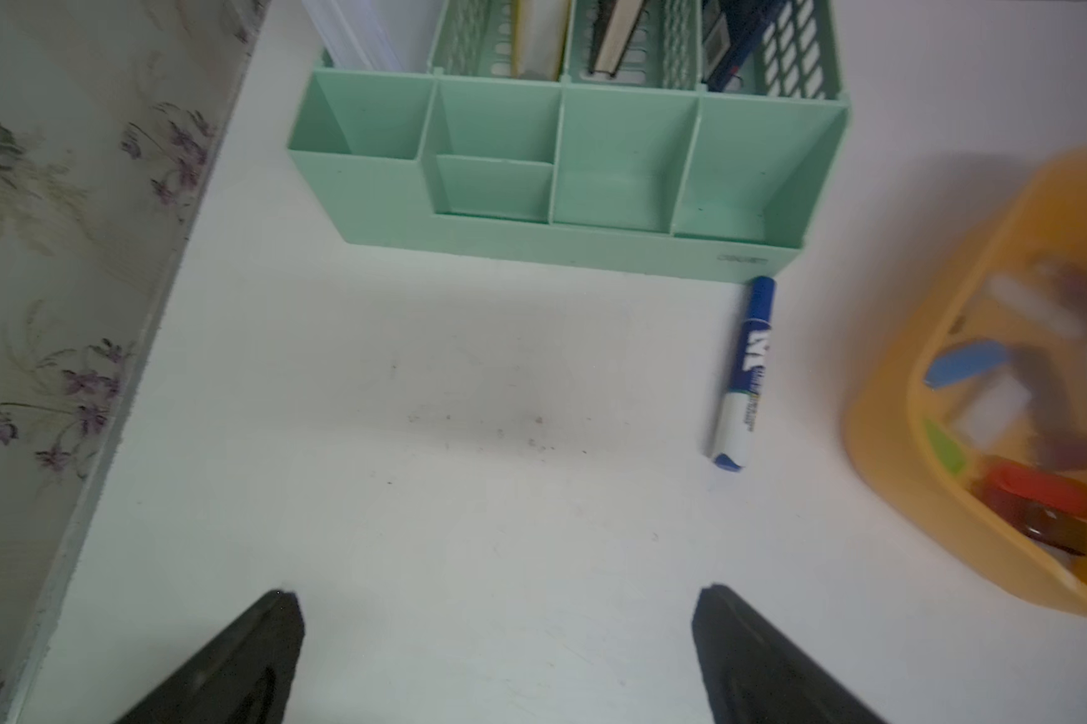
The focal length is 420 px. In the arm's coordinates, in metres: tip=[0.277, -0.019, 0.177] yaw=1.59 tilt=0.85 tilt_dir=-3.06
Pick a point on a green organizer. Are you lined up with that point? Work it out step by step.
Green organizer: at (637, 173)
Spot straight below the gripper: (525, 572)
Error right in the picture ~ 0.087 m
Error up in the picture ~ 0.244 m
Picture right, in the arm's axes = (cos(yaw), sin(yaw)) = (cos(1.59), sin(1.59)) = (-0.019, 1.000)
Picture up, in the arm's axes = (-sin(yaw), cos(yaw)) = (-1.000, -0.019)
Move = error right * picture right + error up * picture up = 0.087 * (-0.019, 1.000) + 0.244 * (-1.000, -0.019) = (-0.246, 0.082) m
Goal = tip + move = (0.277, -0.019) + (-0.246, 0.082) = (0.031, 0.063) m
Distance to move = sqrt((-0.246)**2 + 0.082**2) = 0.259 m
Lined up (within 0.02 m)? 0.259 >= 0.02, so no
